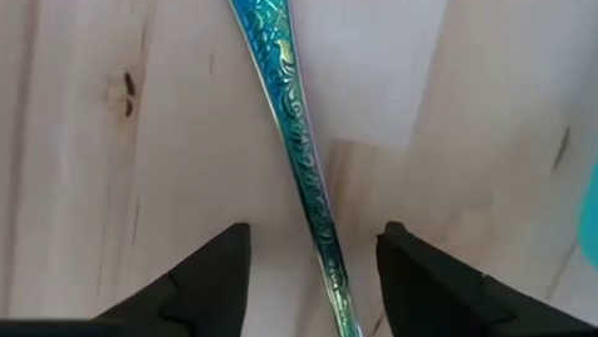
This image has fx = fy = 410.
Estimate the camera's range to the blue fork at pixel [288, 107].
Around 0.101 m.

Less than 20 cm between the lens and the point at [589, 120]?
yes

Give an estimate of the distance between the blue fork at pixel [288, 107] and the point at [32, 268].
approx 0.080 m

